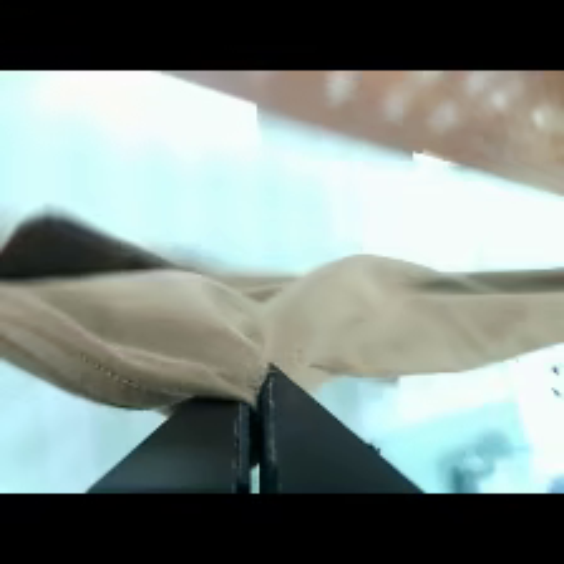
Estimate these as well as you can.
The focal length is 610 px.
Report the depth value at the spot at (x=502, y=235).
[a] 1.009 m [b] 0.538 m [c] 1.890 m [d] 3.541 m
[a] 1.009 m
Depth to the spot at (x=182, y=122), please.
[a] 0.368 m [b] 0.625 m
[b] 0.625 m
Estimate depth: the spot at (x=454, y=154).
[a] 0.579 m [b] 0.962 m [c] 1.597 m [d] 0.349 m
[b] 0.962 m
Give me the range from the camera to the spot at (x=540, y=260).
[a] 2.036 m [b] 1.075 m
[b] 1.075 m
